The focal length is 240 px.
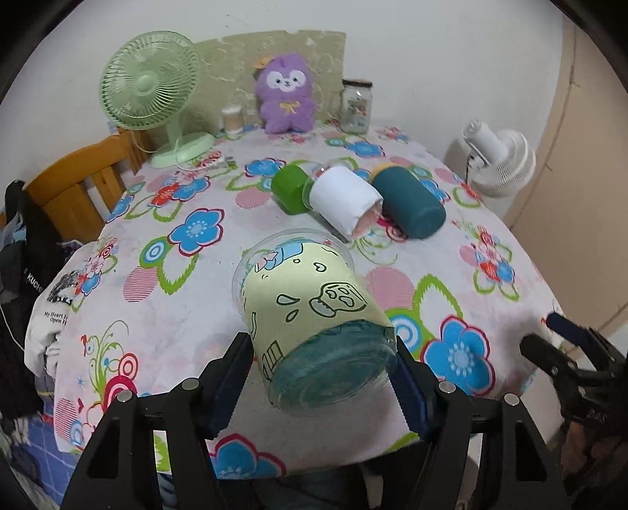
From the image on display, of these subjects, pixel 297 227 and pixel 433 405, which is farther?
pixel 297 227

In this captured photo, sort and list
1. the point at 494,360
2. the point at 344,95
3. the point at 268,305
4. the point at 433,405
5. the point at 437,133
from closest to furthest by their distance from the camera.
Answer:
1. the point at 433,405
2. the point at 268,305
3. the point at 494,360
4. the point at 344,95
5. the point at 437,133

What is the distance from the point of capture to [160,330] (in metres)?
0.205

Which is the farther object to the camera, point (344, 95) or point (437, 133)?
point (437, 133)

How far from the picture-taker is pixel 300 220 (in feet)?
0.999

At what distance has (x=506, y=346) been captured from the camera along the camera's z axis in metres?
0.194

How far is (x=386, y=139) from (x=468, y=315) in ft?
1.561

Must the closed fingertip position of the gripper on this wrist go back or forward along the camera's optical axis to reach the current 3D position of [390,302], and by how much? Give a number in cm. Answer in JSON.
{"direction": "forward", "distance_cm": 10.2}

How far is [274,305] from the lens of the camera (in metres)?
0.095

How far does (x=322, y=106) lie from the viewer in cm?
56.1

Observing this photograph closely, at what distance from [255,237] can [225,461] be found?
0.243 m

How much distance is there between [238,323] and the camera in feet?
0.706

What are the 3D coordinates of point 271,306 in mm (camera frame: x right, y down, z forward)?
(-18, 13, 96)

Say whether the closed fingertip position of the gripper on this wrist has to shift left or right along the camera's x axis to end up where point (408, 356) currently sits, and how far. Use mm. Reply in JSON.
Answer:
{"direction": "right", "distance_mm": 39}

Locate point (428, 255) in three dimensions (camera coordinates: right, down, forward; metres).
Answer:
(0.137, -0.022, 0.271)

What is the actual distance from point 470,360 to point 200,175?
0.496 m

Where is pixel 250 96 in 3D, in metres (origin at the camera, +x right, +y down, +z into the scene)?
(-0.175, -0.471, 0.497)

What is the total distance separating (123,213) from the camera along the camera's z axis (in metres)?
0.332

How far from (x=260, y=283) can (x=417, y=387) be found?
0.079m

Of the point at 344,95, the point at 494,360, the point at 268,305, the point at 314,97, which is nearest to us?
the point at 268,305

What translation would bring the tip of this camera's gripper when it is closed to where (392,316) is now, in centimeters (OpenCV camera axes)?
(7.3, 0.6, 9.2)

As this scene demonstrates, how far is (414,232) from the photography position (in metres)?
0.268

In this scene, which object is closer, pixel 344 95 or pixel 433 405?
pixel 433 405

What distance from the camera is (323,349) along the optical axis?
77 millimetres

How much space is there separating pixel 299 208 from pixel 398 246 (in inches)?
5.24

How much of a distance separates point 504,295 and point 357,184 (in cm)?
22.9

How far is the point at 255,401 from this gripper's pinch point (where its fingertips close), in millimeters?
94
